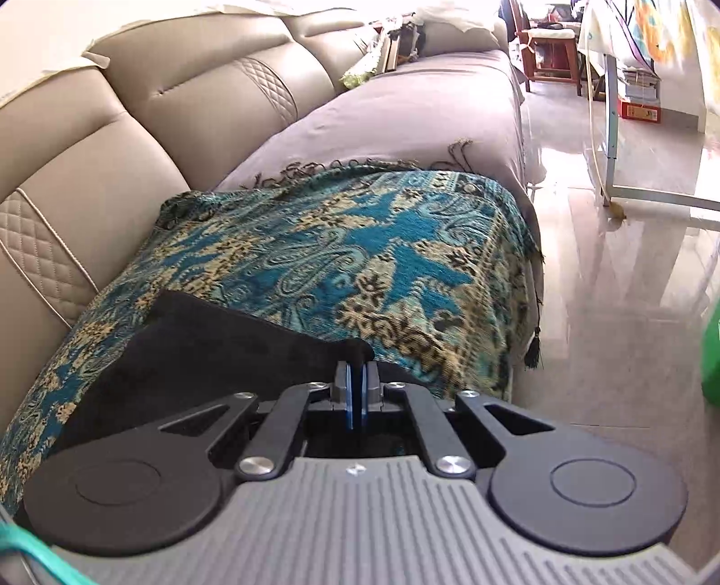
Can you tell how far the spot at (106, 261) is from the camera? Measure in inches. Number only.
17.0
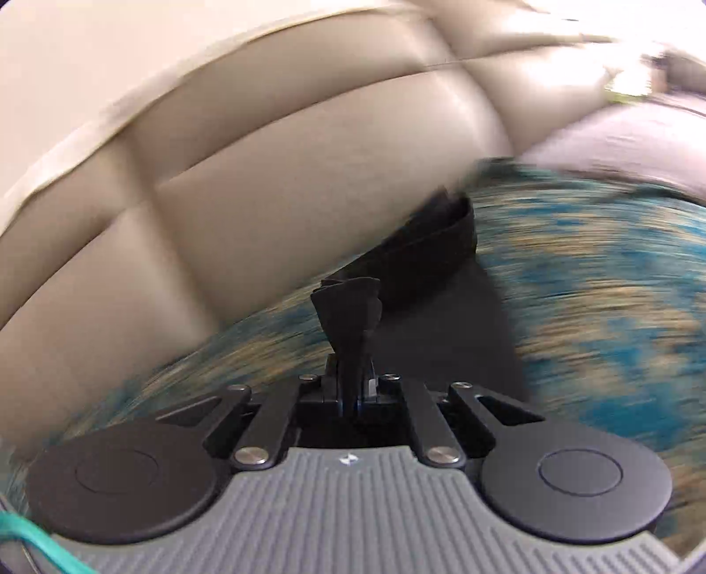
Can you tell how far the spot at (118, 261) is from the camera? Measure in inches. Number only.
16.8
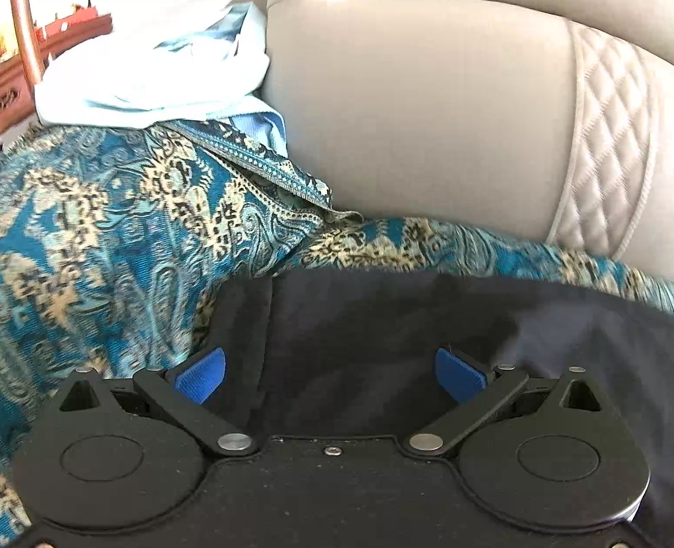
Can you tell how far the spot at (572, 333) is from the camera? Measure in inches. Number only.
7.0
